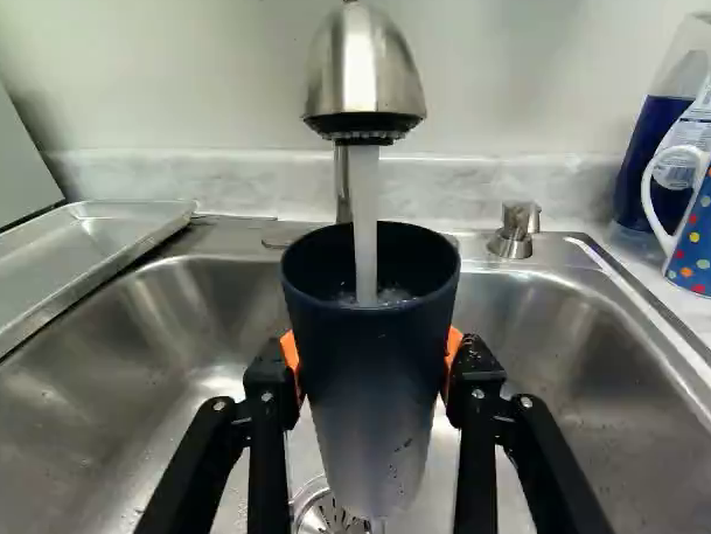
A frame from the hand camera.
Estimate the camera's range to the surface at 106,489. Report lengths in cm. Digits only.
30.3
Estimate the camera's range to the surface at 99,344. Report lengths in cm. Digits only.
29.9
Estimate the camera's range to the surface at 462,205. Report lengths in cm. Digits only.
40.1
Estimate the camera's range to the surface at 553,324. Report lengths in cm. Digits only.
29.5
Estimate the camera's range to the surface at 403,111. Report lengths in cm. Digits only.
9.8
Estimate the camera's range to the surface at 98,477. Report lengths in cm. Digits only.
29.9
